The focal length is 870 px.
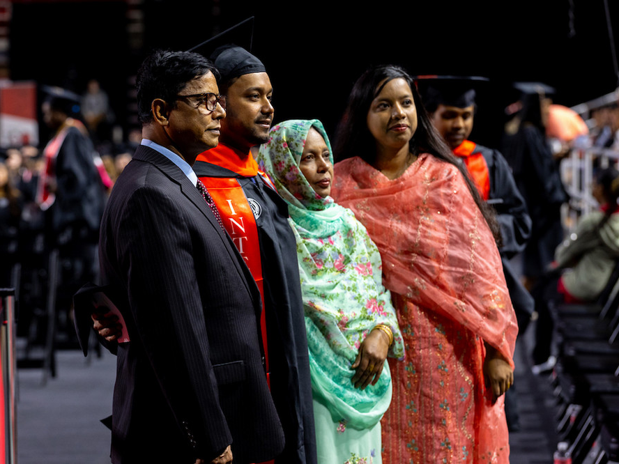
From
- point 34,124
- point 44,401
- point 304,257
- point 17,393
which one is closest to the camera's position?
point 304,257

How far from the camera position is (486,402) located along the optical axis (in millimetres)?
2463

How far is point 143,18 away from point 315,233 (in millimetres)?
12398

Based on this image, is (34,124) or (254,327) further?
(34,124)

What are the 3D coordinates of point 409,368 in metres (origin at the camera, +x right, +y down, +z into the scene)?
(0.28, 0.38, 2.44)

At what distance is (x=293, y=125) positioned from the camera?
227cm

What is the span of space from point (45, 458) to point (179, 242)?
2734 millimetres

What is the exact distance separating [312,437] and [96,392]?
3.54 meters

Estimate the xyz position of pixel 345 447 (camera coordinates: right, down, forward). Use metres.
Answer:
(0.09, 0.54, 2.20)

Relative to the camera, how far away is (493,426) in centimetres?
246

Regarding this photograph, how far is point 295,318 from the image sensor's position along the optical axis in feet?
6.72

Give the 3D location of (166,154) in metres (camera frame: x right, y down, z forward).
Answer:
(-0.29, -0.16, 1.77)

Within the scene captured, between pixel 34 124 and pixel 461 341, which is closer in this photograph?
pixel 461 341

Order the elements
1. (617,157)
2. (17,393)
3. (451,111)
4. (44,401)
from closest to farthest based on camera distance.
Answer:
(451,111) → (17,393) → (44,401) → (617,157)

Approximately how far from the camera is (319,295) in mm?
2200

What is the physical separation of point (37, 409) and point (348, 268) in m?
3.27

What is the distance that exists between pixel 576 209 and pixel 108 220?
22.3 feet

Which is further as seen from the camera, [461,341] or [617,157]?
[617,157]

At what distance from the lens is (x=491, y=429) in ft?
8.05

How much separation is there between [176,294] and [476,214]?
1.14 metres

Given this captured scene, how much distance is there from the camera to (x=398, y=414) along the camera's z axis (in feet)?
8.05

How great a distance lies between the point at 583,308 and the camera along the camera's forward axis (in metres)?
4.92

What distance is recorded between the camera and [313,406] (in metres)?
2.13
